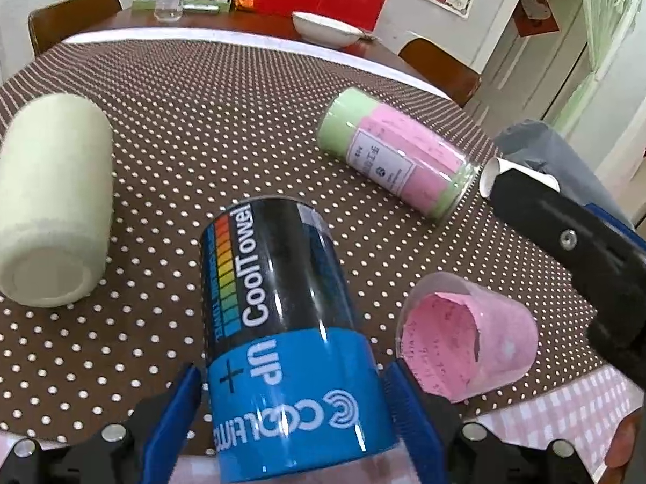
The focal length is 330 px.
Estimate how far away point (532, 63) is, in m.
1.389
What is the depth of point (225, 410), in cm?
10.1
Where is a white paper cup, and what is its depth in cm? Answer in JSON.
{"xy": [487, 175], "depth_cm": 34.4}
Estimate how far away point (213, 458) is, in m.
0.132
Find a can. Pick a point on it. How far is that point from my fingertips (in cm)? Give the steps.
Where the fingertips would meet: at (290, 368), depth ≈ 13.1 cm
Can: at (296, 396), depth ≈ 9.5 cm
Forward = object depth - fingertip depth = 9.5 - 13.1 = -3.6 cm
Right of the fingertips ≈ 0.2 cm
Down from the fingertips ≈ -0.1 cm
Straight-line distance = √(forward² + right² + down²) = √((-3.6)² + 0.2² + (-0.1)²) = 3.6 cm
